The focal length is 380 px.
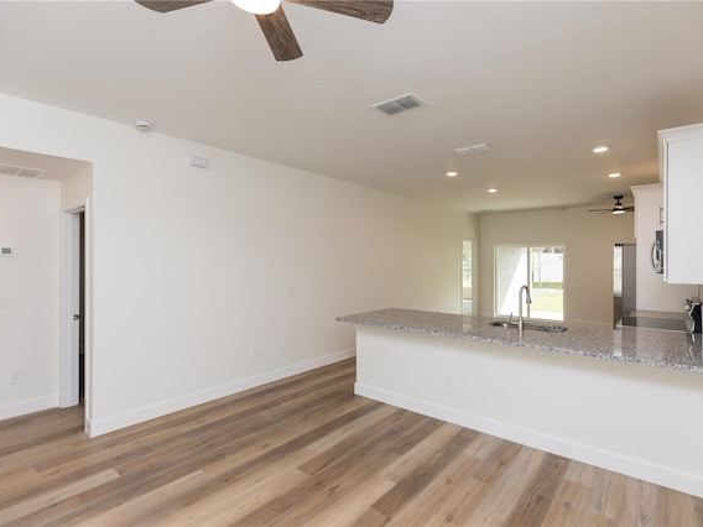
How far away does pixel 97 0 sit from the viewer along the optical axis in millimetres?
1878

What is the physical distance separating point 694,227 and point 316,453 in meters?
3.07

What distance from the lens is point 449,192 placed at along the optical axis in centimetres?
652

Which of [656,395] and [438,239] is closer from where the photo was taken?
[656,395]

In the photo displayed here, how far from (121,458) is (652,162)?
6257 mm

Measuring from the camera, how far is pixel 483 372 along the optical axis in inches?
130

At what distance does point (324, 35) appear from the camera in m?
2.12

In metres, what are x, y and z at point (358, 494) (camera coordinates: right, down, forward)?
(0.05, 1.48, 2.46)

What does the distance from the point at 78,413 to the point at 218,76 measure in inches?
140

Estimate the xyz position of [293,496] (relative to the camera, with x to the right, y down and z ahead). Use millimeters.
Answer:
(-363, 1488, 2453)

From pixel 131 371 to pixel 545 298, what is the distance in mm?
8393

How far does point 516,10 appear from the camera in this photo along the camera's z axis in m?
1.87

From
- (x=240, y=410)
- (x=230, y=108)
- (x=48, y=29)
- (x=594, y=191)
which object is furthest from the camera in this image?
(x=594, y=191)

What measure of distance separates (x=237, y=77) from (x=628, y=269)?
17.3 ft

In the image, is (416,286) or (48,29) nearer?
(48,29)

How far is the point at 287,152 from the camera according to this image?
4331mm

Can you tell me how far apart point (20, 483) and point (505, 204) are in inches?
314

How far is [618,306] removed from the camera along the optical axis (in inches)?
204

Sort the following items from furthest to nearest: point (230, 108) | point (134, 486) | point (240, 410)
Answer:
point (240, 410), point (230, 108), point (134, 486)

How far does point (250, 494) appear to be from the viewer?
249 centimetres

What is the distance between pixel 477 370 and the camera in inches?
132

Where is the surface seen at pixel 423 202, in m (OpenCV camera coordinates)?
(1.44, -1.21, 7.49)

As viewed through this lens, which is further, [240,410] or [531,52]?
[240,410]
